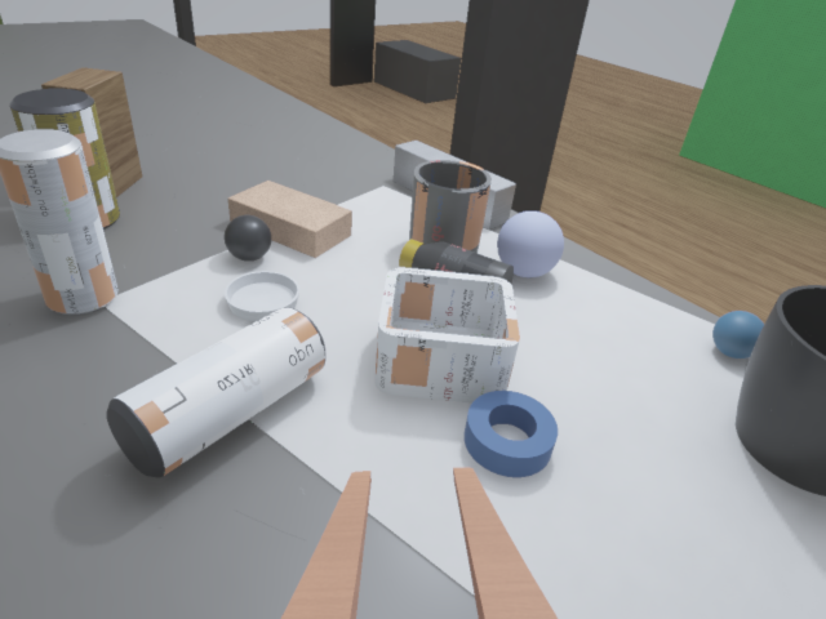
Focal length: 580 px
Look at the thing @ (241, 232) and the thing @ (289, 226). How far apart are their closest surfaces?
0.6 inches
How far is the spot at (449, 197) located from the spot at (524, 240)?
3.1 inches
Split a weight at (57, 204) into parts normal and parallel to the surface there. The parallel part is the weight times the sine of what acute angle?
90°
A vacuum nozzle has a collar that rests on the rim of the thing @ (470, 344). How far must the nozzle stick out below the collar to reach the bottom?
1.8 inches
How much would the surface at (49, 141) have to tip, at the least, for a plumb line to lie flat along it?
90°
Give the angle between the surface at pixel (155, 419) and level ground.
35°
